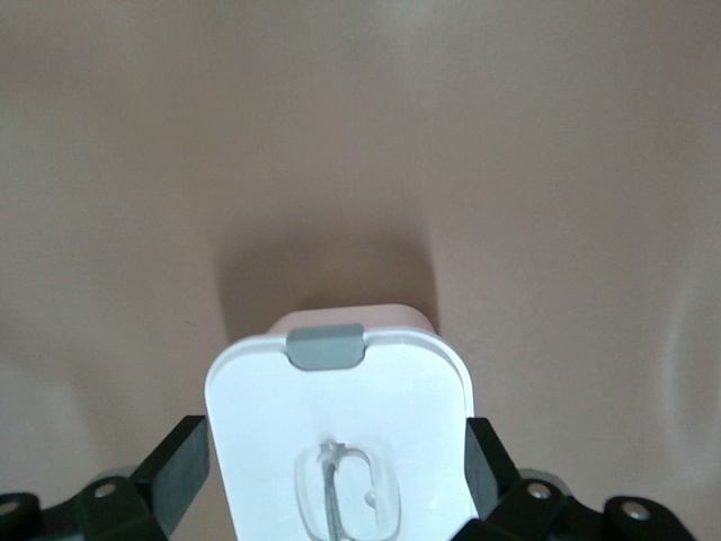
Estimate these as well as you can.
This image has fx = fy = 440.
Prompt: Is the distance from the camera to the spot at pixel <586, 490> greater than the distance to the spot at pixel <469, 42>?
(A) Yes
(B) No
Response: A

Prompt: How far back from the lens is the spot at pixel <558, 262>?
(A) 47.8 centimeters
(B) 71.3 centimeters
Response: A

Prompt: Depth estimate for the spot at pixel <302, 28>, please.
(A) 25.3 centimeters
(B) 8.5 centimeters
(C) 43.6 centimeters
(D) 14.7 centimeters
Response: C

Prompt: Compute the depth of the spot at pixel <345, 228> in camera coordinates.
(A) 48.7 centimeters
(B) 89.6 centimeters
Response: A

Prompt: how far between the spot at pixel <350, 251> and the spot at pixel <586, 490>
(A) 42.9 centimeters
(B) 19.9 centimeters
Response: A

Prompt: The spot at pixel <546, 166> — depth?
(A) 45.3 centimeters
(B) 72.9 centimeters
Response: A

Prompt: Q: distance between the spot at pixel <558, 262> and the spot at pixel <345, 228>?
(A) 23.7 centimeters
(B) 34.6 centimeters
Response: A

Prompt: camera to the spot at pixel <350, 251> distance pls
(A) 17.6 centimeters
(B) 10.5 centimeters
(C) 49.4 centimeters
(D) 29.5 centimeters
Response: C

